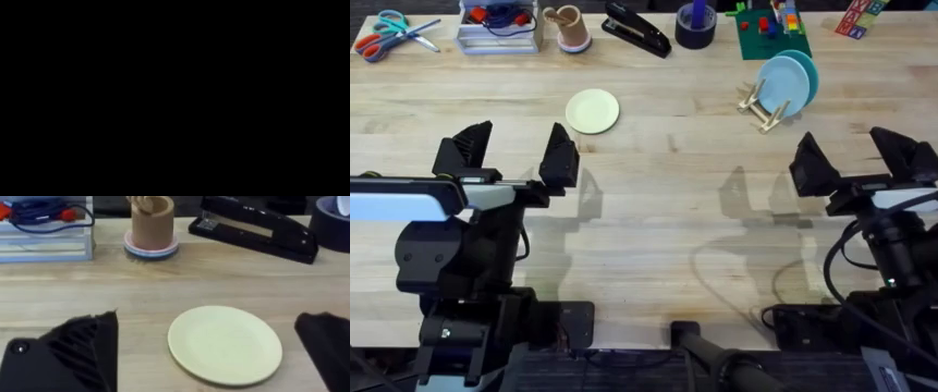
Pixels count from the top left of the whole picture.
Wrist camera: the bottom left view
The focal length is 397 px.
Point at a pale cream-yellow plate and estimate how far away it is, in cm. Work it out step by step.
Position in the image: (225, 343)
Edges: (168, 332), (282, 360)
Span in pixels = √((282 − 168)² + (360 − 332)²) = 117 px
Physical span ≈ 11.6 cm
Distance = focal length × physical span ÷ span in pixels = 397 × 11.6 ÷ 117 = 39.4 cm
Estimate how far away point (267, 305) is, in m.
0.47
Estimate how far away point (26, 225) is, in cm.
55.4
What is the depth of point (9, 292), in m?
0.50
